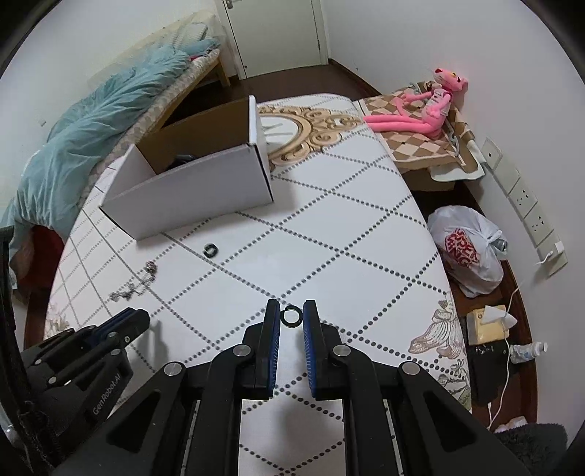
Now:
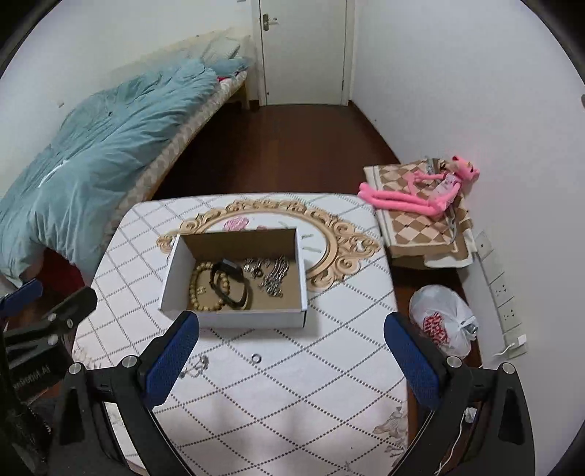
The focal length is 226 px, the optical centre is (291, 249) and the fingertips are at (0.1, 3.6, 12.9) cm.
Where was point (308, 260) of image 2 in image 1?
[276, 142]
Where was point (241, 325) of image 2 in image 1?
[191, 210]
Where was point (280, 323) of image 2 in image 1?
[240, 199]
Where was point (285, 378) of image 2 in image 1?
[251, 270]
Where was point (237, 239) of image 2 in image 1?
[191, 128]
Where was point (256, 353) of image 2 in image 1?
[211, 244]
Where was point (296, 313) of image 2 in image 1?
[244, 154]
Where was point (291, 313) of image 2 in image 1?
[240, 159]
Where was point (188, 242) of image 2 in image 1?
[142, 148]
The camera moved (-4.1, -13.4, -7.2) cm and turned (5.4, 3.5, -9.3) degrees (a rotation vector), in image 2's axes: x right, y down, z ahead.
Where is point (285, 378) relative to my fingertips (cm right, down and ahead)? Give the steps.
In image 1: (251, 270)
Lens distortion: too large to triangulate
Depth ≈ 25.2 cm
Right of the camera ≈ -0.8 cm
Down from the camera ≈ 16.3 cm
Offset = (right, down, depth) − fingertips = (-0.8, 16.3, 25.2) − (0.1, 3.6, 12.9) = (-0.9, 12.7, 12.3) cm
If I closed now, would that point be between the fingertips? no
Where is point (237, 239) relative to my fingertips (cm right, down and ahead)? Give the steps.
In image 1: (191, 128)
Lens distortion: too large to triangulate
Depth ≈ 31.7 cm
Right of the camera = (x − centre x) × depth / focal length = (237 − 291) × 31.7 / 226 = -7.6 cm
Down from the camera = (y − centre y) × depth / focal length = (239 − 249) × 31.7 / 226 = -1.4 cm
Offset = (right, down, depth) − fingertips = (-7.6, -1.4, 31.7) − (0.1, 3.6, 12.9) = (-7.7, -5.0, 18.8) cm
If I closed now, would that point be between the fingertips? no
